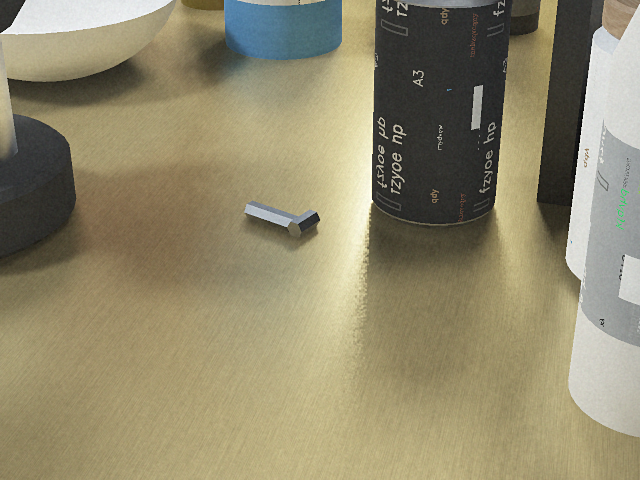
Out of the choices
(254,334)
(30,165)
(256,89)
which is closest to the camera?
(254,334)

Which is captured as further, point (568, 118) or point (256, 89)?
point (256, 89)

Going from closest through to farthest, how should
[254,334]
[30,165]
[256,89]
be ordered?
[254,334]
[30,165]
[256,89]

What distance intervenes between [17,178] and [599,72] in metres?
0.278

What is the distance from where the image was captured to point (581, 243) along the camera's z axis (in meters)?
0.493

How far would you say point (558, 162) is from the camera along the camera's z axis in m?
0.568

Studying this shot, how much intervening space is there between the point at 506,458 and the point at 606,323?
0.203 ft

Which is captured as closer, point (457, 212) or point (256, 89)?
point (457, 212)

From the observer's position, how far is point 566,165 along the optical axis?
0.567m

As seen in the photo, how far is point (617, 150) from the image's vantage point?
1.219 ft

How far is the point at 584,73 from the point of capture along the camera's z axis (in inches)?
21.63

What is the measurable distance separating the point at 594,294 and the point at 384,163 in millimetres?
174

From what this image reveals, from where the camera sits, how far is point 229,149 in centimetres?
64.3

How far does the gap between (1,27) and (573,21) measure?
0.272 meters

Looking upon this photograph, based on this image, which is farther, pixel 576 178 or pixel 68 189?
pixel 68 189

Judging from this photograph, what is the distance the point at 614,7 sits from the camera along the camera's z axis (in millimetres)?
444

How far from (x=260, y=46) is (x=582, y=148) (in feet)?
1.152

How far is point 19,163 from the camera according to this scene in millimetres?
543

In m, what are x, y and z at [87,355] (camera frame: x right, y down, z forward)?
(-0.098, 0.049, 0.458)

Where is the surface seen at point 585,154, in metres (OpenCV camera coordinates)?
(0.117, -0.038, 0.478)

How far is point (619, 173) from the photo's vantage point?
373 millimetres

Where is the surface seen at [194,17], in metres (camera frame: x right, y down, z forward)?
(-0.101, -0.179, 0.869)

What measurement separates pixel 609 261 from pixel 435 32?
162 millimetres
